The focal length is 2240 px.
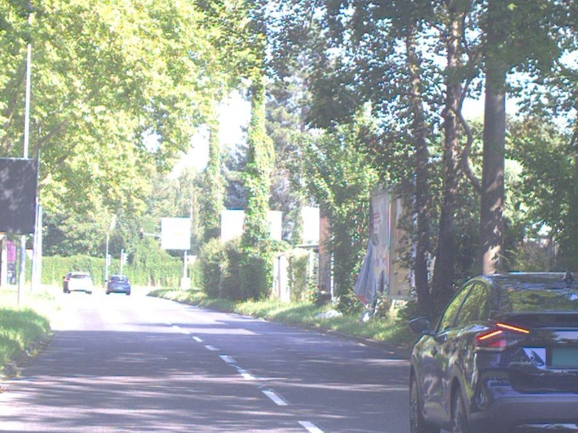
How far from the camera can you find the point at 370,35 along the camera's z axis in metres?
46.5

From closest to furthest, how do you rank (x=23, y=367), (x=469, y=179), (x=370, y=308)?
(x=23, y=367) < (x=469, y=179) < (x=370, y=308)

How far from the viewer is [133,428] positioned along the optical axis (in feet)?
70.9

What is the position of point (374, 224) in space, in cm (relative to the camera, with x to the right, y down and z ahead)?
(225, 22, 5965)

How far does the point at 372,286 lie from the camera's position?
197ft

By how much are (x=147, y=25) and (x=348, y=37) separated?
27.7ft

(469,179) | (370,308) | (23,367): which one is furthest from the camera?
(370,308)

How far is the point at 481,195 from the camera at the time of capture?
42984mm

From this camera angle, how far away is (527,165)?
38.1 m

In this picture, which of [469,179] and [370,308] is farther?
[370,308]

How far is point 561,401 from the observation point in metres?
15.7

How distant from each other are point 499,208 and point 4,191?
2210cm

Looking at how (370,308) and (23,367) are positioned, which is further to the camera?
(370,308)

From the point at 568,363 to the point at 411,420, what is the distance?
7629 mm

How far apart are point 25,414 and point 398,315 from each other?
2959 centimetres

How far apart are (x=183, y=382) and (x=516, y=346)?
558 inches

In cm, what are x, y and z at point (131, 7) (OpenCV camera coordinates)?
(-374, -494, 5332)

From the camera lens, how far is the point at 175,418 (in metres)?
22.8

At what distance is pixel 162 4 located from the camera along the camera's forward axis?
57974mm

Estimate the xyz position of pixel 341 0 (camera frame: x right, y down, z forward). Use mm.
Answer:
(1094, -4511, 47338)

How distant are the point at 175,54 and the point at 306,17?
1066cm

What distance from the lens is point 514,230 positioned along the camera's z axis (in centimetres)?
3794
